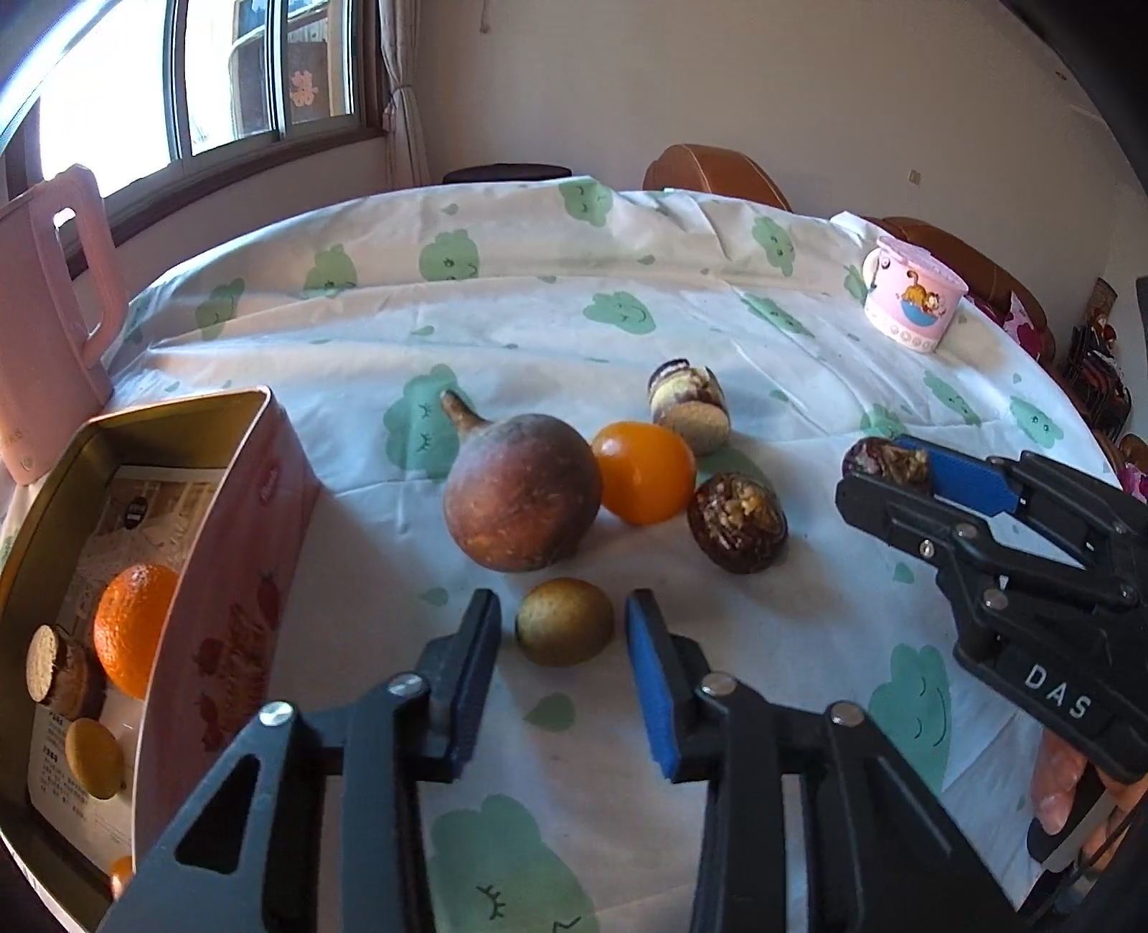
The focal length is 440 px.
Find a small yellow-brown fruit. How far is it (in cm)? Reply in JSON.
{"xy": [564, 621], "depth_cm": 10.8}
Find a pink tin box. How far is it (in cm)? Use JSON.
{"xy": [222, 574], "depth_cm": 9.3}
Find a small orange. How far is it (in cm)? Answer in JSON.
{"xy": [643, 471], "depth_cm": 13.8}
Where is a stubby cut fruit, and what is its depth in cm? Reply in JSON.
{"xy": [690, 407], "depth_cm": 16.1}
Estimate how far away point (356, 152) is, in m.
1.345
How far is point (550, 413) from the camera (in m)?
0.194
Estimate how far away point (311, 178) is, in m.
1.152
